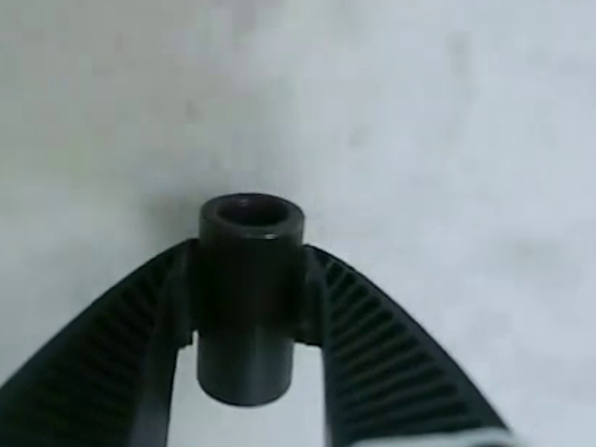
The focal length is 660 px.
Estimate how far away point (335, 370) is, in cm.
9.5
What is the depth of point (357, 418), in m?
0.086
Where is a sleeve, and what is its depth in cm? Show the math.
Location: (248, 303)
Edge pixels: (240, 404), (255, 194)
Size in the image = √((255 − 240)² + (404 − 194)²) = 211 px
Actual size ≈ 4.0 cm
Distance from the camera = focal length × actual size ÷ size in the image = 660 × 4.0 ÷ 211 = 12.5 cm
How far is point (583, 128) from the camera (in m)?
0.128
